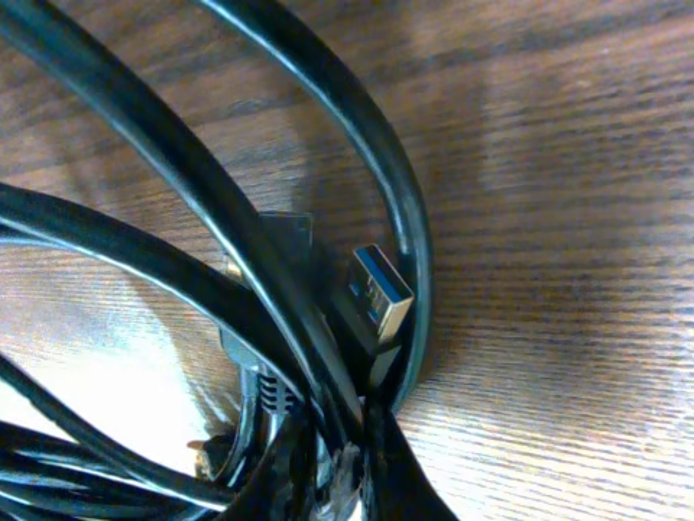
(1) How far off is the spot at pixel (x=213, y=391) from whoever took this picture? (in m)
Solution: About 0.138 metres
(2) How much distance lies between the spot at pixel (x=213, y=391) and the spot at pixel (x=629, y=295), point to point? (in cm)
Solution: About 11.2 centimetres
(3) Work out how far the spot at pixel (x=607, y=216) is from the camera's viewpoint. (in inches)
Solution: About 2.5 inches
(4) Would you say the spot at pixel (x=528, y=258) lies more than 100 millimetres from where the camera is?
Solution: No
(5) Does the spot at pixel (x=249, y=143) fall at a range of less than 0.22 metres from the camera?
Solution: Yes
